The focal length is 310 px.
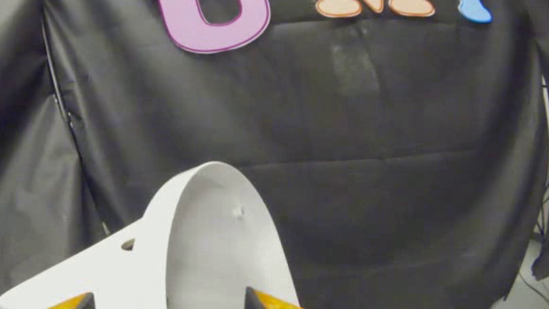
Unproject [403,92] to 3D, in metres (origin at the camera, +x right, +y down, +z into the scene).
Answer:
(0.327, -0.173, 0.704)

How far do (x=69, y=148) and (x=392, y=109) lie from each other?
0.75 metres

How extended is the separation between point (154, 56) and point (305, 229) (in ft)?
2.07

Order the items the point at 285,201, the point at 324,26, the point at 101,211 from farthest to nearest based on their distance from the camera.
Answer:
the point at 285,201, the point at 324,26, the point at 101,211

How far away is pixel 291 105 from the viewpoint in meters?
0.72

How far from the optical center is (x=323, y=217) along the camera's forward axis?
770mm

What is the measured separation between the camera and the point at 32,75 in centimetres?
51.0

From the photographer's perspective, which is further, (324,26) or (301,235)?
(301,235)

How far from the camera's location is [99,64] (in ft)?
2.25

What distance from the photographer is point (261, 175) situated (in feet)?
2.47

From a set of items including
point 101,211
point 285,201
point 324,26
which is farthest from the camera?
point 285,201

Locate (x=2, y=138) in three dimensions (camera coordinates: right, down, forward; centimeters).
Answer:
(-49.7, -4.8, 41.3)

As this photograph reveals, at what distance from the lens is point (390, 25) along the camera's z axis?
673mm

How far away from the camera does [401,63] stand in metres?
0.69

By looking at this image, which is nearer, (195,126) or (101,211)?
(101,211)

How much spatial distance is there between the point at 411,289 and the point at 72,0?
4.553 ft

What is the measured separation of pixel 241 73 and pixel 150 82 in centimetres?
23.3

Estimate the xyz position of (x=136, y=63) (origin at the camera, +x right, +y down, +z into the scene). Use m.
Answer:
(-0.335, -0.275, 0.704)

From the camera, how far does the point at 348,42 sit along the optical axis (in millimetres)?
683

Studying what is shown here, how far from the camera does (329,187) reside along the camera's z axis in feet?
2.47

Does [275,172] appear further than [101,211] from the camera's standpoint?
Yes

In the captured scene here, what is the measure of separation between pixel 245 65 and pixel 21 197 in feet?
1.94

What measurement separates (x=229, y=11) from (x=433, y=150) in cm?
63.0
